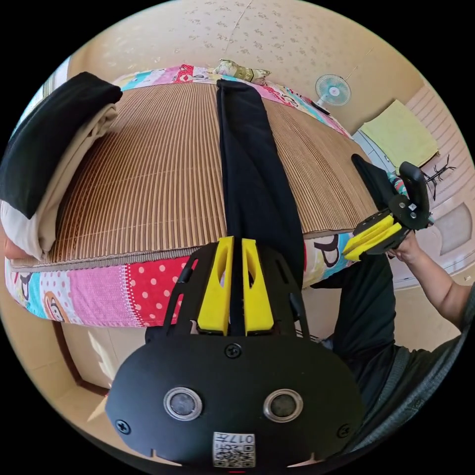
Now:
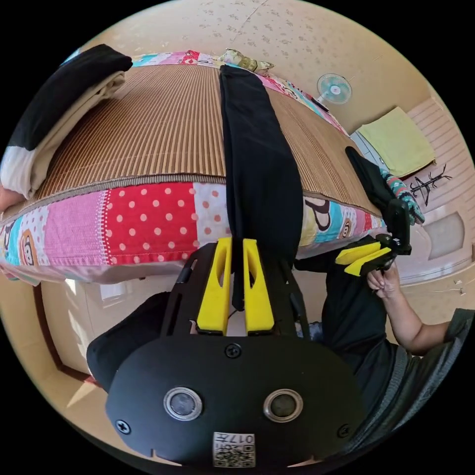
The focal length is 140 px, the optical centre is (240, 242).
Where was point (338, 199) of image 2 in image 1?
[347, 227]
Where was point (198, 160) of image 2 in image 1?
[208, 224]
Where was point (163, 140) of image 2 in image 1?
[167, 200]
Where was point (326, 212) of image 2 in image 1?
[335, 248]
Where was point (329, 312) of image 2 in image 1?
[339, 329]
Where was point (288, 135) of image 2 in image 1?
[294, 161]
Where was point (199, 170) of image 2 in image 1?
[210, 238]
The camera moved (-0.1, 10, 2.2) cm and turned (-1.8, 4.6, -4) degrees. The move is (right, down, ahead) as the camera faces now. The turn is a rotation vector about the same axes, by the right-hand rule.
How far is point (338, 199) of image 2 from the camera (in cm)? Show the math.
Same point in image 1: (347, 227)
Lens distortion: too large to triangulate
Estimated depth ≈ 38.2 cm
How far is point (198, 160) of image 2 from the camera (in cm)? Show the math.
Same point in image 1: (208, 224)
Lens distortion: too large to triangulate
Estimated depth ≈ 21.4 cm
